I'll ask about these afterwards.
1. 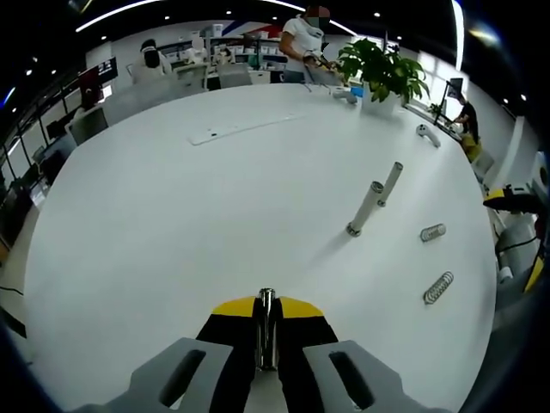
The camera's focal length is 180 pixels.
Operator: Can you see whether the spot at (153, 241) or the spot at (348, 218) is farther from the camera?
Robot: the spot at (348, 218)
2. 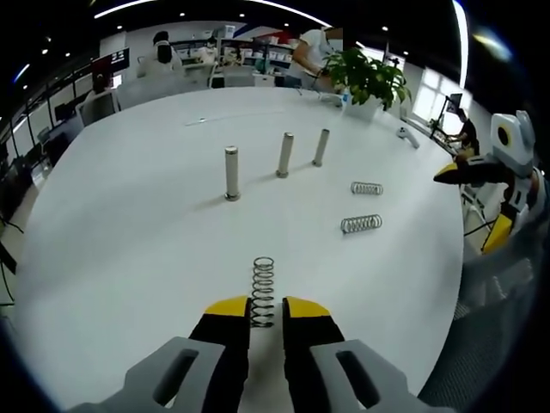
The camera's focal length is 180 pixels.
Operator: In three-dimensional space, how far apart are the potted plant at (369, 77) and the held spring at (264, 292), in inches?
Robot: 31.2 inches
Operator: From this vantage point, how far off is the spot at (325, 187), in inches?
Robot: 9.2 inches
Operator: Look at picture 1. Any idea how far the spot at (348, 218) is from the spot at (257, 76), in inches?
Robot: 129.1 inches
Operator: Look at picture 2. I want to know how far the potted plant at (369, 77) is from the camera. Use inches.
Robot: 18.9 inches
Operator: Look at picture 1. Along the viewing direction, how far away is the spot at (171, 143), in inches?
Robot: 11.8 inches
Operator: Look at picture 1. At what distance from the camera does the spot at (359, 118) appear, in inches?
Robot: 18.9 inches
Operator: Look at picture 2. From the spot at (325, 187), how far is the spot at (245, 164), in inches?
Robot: 4.5 inches
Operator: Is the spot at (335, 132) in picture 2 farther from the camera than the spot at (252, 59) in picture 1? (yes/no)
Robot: no
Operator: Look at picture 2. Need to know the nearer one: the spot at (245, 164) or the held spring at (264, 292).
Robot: the held spring at (264, 292)
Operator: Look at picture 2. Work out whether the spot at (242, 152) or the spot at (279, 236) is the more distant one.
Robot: the spot at (242, 152)
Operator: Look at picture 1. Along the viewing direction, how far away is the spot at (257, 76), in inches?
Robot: 96.1 inches
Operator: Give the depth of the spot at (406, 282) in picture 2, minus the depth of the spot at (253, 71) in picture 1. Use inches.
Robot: -89.3 inches
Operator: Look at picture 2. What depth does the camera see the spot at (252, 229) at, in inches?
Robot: 6.7 inches
